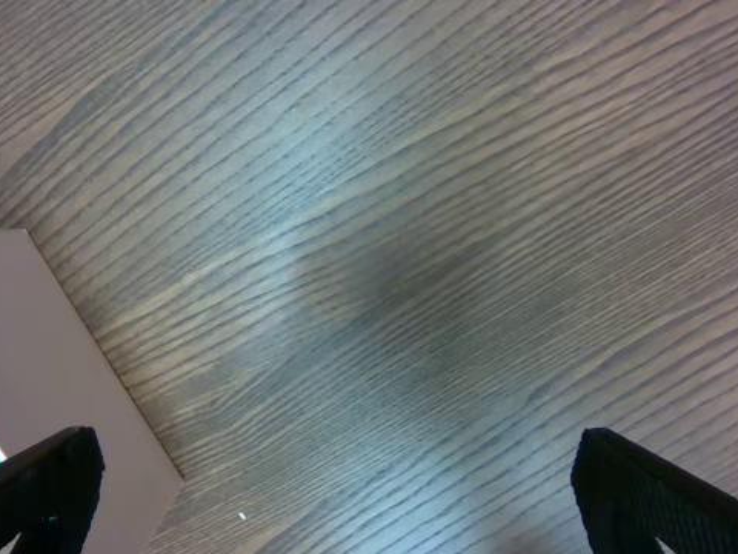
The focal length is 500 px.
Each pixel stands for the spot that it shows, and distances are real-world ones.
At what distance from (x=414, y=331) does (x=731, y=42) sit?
23.0 cm

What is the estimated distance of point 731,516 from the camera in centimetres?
6.5

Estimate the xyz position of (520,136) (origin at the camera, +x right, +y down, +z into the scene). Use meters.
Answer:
(0.084, -0.078, 0.284)

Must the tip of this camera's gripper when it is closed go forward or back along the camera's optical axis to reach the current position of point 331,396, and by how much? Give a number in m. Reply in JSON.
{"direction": "forward", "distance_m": 0.208}

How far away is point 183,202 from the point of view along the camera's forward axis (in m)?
0.283

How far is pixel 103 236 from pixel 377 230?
162 millimetres

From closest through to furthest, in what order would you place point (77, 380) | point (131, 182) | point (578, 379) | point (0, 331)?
point (0, 331), point (77, 380), point (131, 182), point (578, 379)

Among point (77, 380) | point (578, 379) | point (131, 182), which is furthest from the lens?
point (578, 379)

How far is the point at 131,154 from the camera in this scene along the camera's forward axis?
278mm

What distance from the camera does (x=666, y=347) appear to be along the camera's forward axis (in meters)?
0.304

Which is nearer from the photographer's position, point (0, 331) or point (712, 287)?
point (0, 331)

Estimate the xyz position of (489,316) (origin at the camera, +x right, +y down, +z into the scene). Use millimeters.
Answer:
(70, 23, 298)

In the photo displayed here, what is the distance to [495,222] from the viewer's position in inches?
11.44

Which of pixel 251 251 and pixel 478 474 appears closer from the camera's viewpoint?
pixel 251 251

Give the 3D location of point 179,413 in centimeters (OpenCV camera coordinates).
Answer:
(-11.8, 8.5, 30.1)

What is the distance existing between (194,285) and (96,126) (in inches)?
4.23

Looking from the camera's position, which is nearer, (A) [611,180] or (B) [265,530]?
(A) [611,180]

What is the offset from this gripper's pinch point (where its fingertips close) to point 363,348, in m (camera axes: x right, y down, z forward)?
(0.004, 0.008, 0.204)

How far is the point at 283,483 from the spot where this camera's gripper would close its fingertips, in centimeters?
24.0

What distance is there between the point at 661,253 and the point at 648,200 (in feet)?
0.102

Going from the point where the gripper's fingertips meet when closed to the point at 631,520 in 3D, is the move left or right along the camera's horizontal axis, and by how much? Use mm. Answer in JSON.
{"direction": "right", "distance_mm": 49}

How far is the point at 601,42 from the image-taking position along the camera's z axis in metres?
0.278

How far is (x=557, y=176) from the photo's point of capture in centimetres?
28.8

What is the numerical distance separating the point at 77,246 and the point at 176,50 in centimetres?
12.9

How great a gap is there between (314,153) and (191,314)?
0.120 meters

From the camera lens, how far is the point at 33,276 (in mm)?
269

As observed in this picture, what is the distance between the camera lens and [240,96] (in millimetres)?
276
